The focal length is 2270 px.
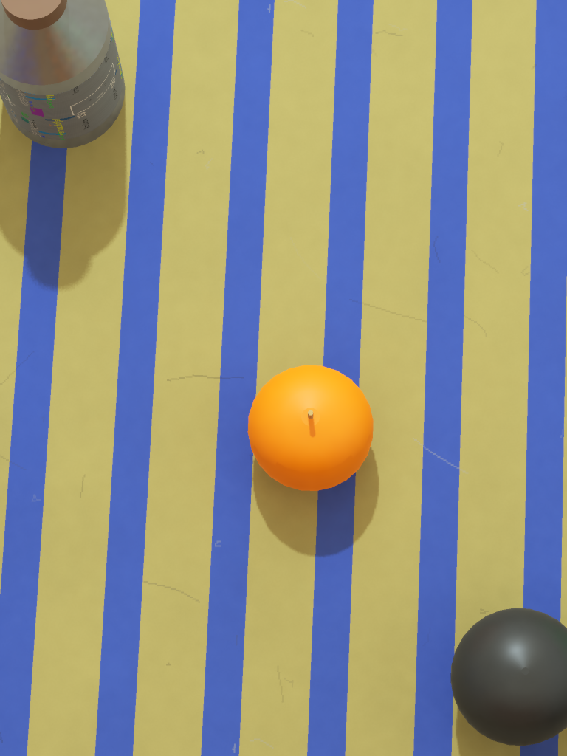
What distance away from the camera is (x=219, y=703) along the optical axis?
3.622 feet

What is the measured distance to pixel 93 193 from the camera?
45.62 inches

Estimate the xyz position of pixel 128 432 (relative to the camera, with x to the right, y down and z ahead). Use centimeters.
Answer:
(-7.8, 2.7, 113.3)

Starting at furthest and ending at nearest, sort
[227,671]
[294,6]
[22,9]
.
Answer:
[294,6], [227,671], [22,9]

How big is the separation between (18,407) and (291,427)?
0.150 metres

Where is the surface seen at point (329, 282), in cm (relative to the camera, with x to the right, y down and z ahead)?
(2.3, -4.8, 114.7)

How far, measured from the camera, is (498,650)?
1.047 meters

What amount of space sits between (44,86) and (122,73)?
9.0 cm

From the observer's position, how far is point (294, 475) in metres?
1.084

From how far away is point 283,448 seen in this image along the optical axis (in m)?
1.078

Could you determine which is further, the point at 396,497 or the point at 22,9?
the point at 396,497

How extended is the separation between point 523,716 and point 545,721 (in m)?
0.012

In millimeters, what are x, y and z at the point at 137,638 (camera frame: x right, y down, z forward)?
(-71, 128, 1111)

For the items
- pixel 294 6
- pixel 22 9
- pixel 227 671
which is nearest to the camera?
pixel 22 9

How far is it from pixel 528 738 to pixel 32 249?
0.350 meters

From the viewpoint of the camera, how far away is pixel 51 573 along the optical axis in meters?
1.118

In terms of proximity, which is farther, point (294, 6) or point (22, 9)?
point (294, 6)

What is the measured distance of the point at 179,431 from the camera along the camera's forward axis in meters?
1.132

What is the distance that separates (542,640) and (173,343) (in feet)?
0.795

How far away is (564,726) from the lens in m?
1.059

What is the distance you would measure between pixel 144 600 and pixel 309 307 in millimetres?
169

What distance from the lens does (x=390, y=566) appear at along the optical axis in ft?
3.665
